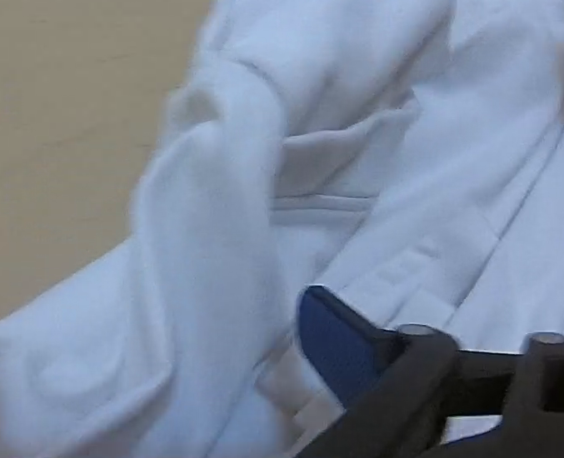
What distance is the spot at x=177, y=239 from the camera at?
15.2 centimeters
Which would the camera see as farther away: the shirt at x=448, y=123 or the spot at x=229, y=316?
The shirt at x=448, y=123
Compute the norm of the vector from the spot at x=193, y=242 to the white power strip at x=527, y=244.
Not in frame
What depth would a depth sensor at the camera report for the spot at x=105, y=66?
19.2 centimeters
